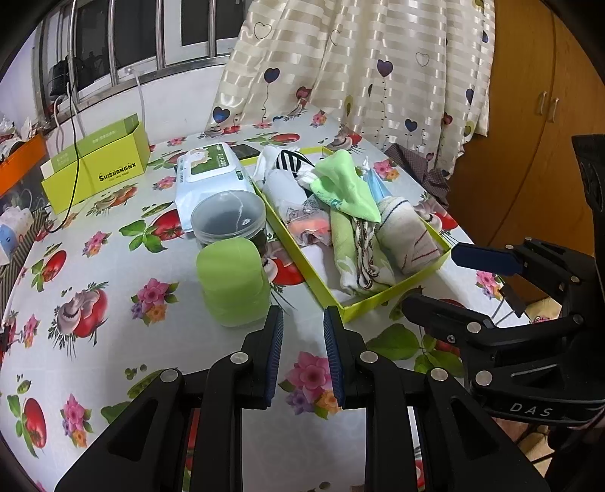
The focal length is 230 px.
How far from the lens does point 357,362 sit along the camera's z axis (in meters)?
0.075

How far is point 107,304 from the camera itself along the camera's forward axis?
0.187m

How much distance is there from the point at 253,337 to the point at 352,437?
117mm

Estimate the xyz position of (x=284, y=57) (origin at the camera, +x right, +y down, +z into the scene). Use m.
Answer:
(-0.040, -0.479, 0.416)

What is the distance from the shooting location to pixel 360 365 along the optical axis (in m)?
0.074

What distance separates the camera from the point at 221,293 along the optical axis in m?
0.146

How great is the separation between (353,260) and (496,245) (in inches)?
37.17

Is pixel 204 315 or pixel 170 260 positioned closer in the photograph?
pixel 204 315

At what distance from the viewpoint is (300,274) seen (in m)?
0.230

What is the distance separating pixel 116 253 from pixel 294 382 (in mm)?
272

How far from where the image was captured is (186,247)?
0.820 feet

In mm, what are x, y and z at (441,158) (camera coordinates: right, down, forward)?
(566, -385, 759)

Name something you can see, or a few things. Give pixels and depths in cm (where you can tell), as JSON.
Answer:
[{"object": "rolled white striped towel", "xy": [408, 235], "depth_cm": 20.3}, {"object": "black-and-white striped sock", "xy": [291, 159], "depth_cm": 28.4}, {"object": "light green cloth", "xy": [348, 186], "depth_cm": 21.2}, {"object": "lime-green tray", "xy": [378, 299], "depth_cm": 18.9}, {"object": "lime box", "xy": [98, 163]}, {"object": "green-lidded jar", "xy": [231, 280], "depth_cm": 14.9}]

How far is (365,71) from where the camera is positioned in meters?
0.477

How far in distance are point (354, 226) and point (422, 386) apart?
0.166m

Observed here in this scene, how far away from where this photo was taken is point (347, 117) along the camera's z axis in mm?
612

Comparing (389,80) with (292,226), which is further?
(389,80)

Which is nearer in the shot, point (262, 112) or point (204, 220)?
point (204, 220)
